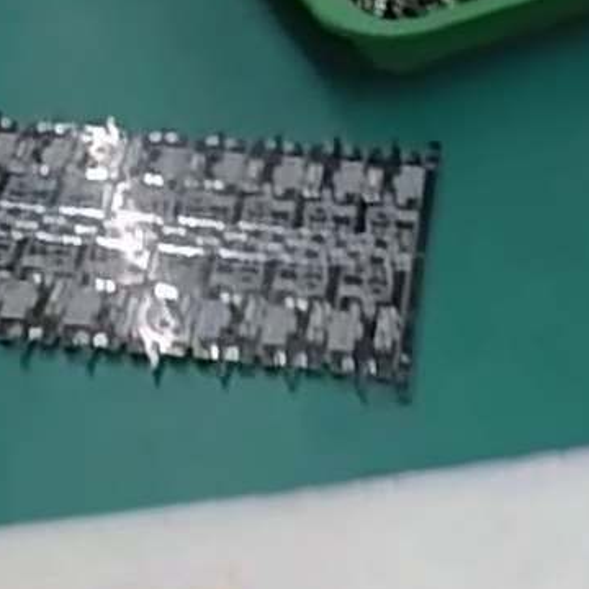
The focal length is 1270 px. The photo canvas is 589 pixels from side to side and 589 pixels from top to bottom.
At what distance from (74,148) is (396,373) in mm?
113

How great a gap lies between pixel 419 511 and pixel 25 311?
109 mm

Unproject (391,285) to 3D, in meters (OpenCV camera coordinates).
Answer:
(0.023, -0.002, 0.303)

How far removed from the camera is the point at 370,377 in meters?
0.286

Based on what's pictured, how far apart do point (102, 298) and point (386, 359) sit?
7.0 cm

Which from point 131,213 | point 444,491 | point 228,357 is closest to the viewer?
point 444,491

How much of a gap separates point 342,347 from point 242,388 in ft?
0.081

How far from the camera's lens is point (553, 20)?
36.9cm

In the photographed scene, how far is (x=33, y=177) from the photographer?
335 mm

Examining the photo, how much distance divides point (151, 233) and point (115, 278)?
0.016 meters

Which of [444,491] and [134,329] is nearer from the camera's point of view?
[444,491]

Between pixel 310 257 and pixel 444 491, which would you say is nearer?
pixel 444 491

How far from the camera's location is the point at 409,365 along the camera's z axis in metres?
0.286

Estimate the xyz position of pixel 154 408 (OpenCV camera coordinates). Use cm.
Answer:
(-3.3, 2.6, 30.0)

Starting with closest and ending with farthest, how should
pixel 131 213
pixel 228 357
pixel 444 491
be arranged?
pixel 444 491, pixel 228 357, pixel 131 213

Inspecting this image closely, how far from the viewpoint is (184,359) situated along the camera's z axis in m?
0.294

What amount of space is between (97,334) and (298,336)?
0.153ft

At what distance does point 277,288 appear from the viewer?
0.996 feet

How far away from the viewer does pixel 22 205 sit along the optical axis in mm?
327

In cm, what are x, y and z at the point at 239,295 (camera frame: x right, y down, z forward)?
(-1.3, 0.0, 30.3)

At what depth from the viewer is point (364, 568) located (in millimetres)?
245

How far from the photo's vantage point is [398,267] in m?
0.307

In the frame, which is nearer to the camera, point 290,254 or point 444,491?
point 444,491
